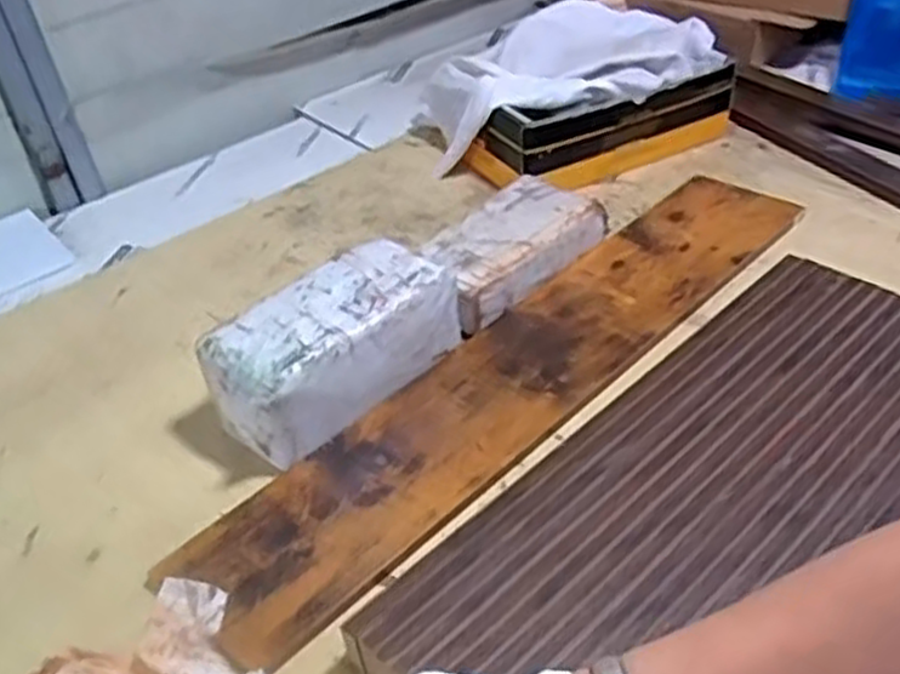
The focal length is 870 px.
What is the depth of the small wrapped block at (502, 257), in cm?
87.6
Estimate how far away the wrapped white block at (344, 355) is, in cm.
75.2
